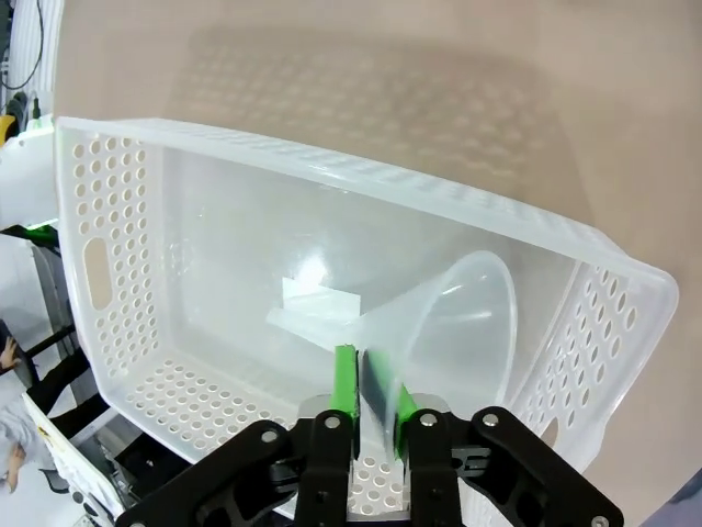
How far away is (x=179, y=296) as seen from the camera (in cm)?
28.3

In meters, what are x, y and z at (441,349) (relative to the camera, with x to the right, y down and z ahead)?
(0.049, 0.045, 0.216)

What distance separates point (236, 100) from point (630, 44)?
20.4cm

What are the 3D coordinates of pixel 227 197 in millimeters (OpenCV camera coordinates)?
(-77, -44, 232)

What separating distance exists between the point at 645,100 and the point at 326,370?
0.774 feet

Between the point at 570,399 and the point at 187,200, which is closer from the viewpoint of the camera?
the point at 570,399

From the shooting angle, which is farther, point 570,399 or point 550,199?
point 550,199

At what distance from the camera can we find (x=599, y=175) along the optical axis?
0.151 metres

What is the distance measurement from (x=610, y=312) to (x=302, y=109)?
0.561 feet

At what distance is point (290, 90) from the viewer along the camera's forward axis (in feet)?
0.627

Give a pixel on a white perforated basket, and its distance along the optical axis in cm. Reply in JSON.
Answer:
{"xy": [329, 181], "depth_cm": 12.4}

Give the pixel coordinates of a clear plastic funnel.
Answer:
(444,329)

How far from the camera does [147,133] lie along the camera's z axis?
0.145 metres

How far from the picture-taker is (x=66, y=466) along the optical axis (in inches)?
46.51

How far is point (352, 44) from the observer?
0.170 m

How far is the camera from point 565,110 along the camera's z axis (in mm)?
147

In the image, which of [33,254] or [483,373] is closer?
[483,373]

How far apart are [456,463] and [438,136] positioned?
0.137m

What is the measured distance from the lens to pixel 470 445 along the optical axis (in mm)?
105
